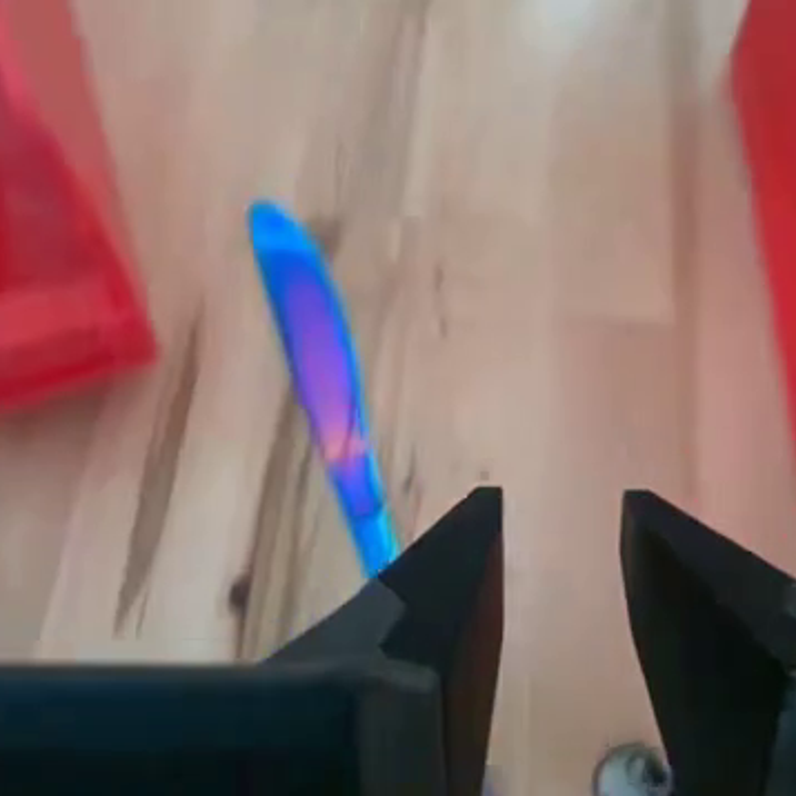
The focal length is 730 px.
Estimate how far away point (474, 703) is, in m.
0.072
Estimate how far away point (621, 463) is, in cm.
22.0
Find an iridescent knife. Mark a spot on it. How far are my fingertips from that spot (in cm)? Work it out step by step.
Where the fingertips would meet: at (568, 518), depth ~ 10.9 cm
Iridescent knife: at (303, 296), depth ~ 23.0 cm
Forward = object depth - fingertip depth = 23.0 - 10.9 = 12.1 cm
Right of the fingertips ~ -7.3 cm
Down from the fingertips ~ -5.0 cm
Total distance = sqrt(forward**2 + right**2 + down**2) = sqrt(12.1**2 + (-7.3)**2 + (-5.0)**2) = 15.0 cm
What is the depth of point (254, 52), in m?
0.266
